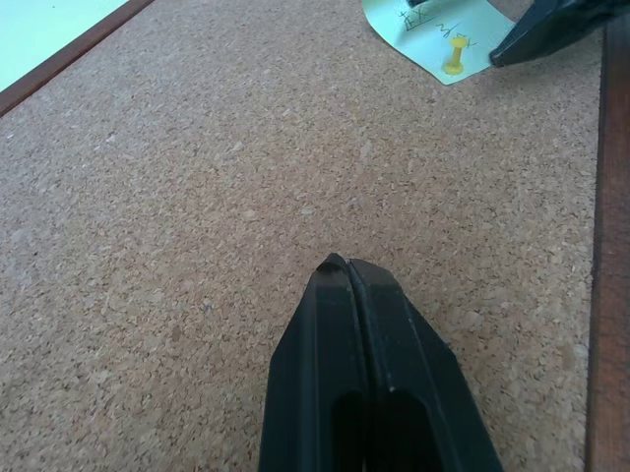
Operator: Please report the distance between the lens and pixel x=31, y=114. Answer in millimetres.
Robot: It's roughly 191 millimetres from the lens.
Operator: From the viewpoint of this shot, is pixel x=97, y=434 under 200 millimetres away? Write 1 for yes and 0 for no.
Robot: 1
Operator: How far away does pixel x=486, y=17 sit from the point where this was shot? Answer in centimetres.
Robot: 17.7 centimetres, roughly.
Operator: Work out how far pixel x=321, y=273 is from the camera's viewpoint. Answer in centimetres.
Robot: Somewhere near 9.2 centimetres.
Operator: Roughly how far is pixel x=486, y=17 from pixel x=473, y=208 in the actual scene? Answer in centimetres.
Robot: 11.7 centimetres
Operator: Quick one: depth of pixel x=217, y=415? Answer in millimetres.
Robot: About 91 millimetres.
